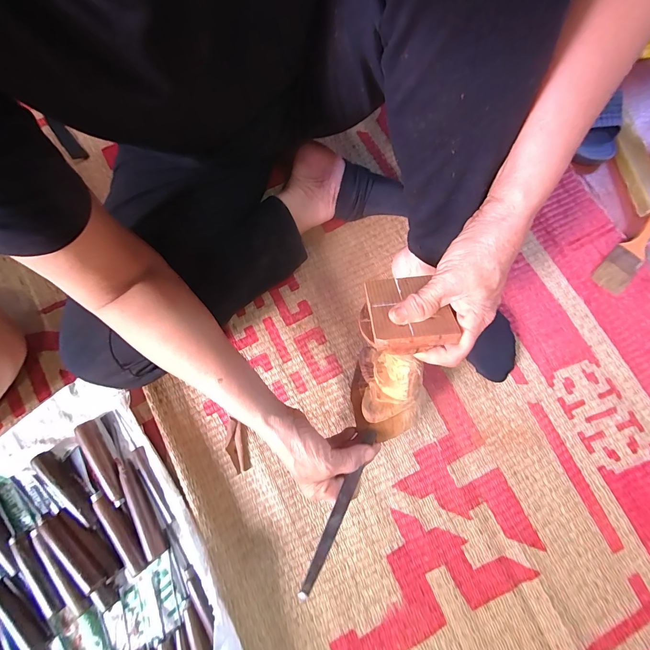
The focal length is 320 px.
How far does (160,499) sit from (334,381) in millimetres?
266

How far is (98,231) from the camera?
0.256 metres

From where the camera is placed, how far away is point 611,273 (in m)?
0.468

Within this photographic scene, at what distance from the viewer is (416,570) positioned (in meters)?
0.402

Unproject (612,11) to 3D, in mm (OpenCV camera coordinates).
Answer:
(170, -186, 192)

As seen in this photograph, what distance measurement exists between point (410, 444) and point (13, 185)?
0.452 m

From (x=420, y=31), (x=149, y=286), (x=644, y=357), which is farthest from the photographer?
(x=644, y=357)

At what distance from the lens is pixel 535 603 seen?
390 mm

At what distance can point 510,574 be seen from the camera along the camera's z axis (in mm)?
398

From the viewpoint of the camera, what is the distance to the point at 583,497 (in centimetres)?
41.6

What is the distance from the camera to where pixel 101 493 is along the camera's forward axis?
40.8cm

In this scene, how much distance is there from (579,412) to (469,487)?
18.1cm

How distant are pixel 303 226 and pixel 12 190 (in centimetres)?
32.6

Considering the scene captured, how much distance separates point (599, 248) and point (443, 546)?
48.0cm

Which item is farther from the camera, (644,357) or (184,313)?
(644,357)

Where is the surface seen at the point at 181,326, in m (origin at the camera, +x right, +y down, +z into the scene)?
(-0.140, 0.002, 0.316)

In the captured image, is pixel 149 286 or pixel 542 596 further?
pixel 542 596

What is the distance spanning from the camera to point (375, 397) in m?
0.365

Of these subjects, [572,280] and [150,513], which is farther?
[572,280]

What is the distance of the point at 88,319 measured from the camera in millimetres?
347

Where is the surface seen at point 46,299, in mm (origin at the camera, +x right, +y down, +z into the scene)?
(-410, -37, 477)

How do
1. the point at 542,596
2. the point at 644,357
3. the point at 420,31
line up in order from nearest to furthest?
the point at 420,31 < the point at 542,596 < the point at 644,357

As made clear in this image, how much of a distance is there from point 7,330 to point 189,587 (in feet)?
1.200
